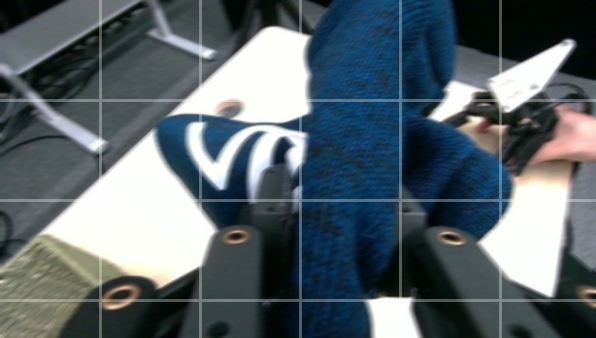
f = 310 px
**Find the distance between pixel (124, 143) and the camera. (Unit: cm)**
140.2 cm.

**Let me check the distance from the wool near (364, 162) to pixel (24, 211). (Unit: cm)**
162.7 cm.

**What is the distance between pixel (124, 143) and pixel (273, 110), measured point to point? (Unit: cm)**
115.8 cm.

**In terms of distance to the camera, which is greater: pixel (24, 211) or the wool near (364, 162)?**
Pixel (24, 211).

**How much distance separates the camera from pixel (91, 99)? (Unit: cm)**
157.4 cm.

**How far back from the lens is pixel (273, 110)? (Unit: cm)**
52.7 cm.

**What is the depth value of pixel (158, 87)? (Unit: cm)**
159.8 cm.

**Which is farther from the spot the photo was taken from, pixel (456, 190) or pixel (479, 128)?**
Pixel (479, 128).

